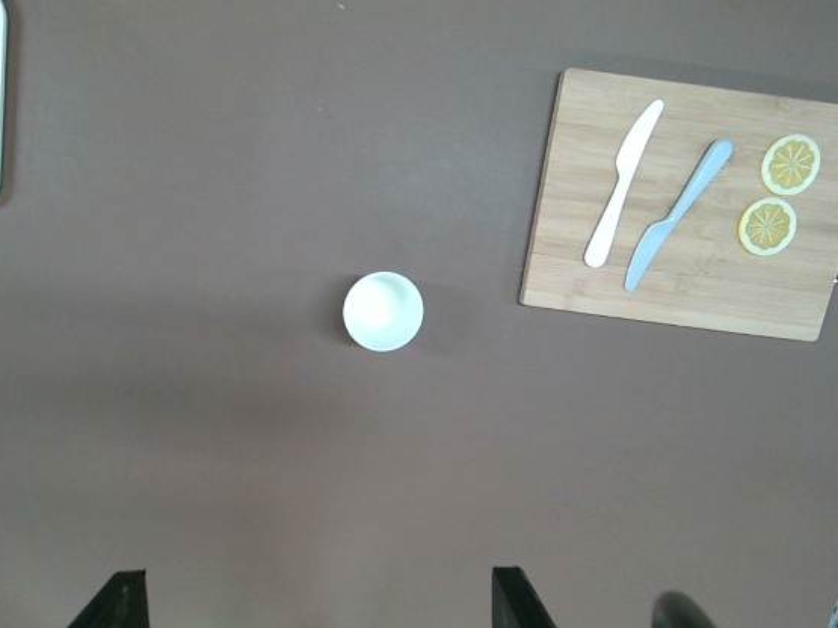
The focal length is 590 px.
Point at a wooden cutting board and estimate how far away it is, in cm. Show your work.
Pixel: (705, 283)
Endpoints: (673, 323), (705, 88)
Apparent size = √((705 − 673)² + (323 − 88)²) = 237 px
Physical size ≈ 24.1 cm
Distance = focal length × physical size ÷ apparent size = 590 × 24.1 ÷ 237 = 60.0 cm
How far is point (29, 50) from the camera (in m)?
0.587
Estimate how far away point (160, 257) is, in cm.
63.2
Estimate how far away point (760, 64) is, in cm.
58.8
